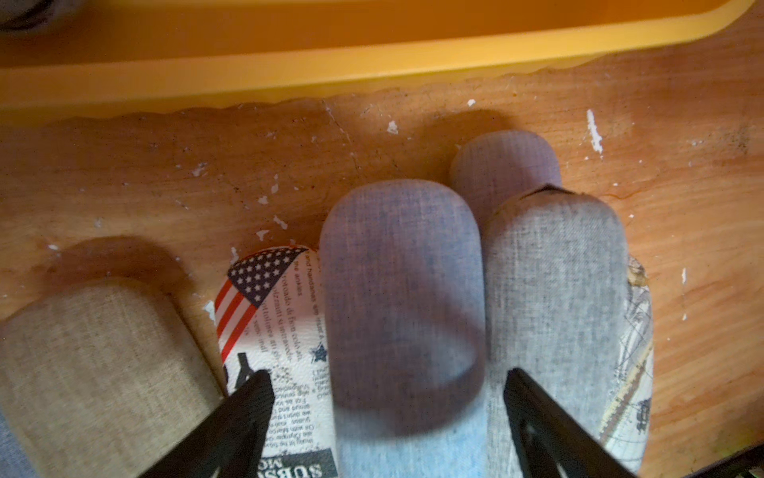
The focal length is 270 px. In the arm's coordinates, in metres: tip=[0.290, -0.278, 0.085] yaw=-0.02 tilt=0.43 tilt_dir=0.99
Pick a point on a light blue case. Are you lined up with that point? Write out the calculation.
Light blue case: pixel (404, 309)
Going straight down, the gripper lands at: (385, 383)
Error right in the image ≈ 0.006 m
Error up in the image ≈ 0.026 m
Image right, in the arm's axes = (cos(yaw), sin(yaw)) = (cos(-0.02), sin(-0.02)) = (1.000, -0.020)
Image up, in the arm's axes = (-sin(yaw), cos(yaw)) = (0.020, 1.000)
Move = error right × image right + error up × image up = 0.006 × (1.000, -0.020) + 0.026 × (0.020, 1.000) = (0.007, 0.026) m
New position = tip + move = (0.290, -0.278) + (0.007, 0.026) = (0.297, -0.252) m
Distance to move = √(0.007² + 0.026²) = 0.027 m
Lined up (within 0.02 m)? 0.027 ≥ 0.02, so no
